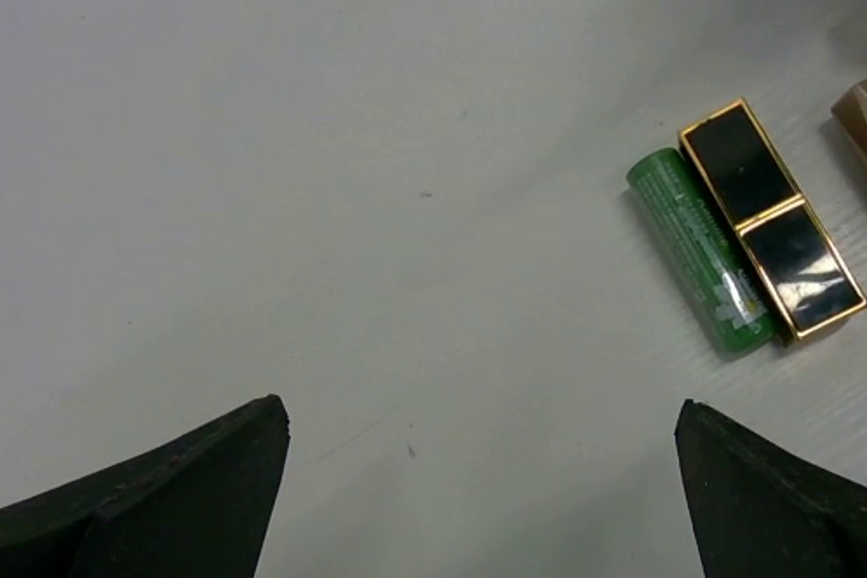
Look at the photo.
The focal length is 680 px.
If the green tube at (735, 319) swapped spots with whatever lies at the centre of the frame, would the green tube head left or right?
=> left
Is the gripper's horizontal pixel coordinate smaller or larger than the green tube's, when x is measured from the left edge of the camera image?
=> smaller
